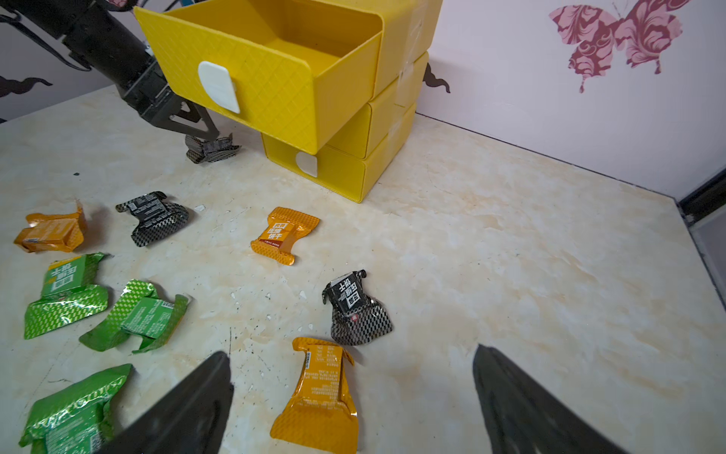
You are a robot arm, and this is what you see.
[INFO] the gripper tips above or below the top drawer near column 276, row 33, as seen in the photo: Below.
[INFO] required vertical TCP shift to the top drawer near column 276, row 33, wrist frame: Up: 14.2 centimeters.
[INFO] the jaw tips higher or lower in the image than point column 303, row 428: Higher.
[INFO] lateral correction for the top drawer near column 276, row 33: Left.
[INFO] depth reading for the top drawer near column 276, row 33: 34.5 centimeters.
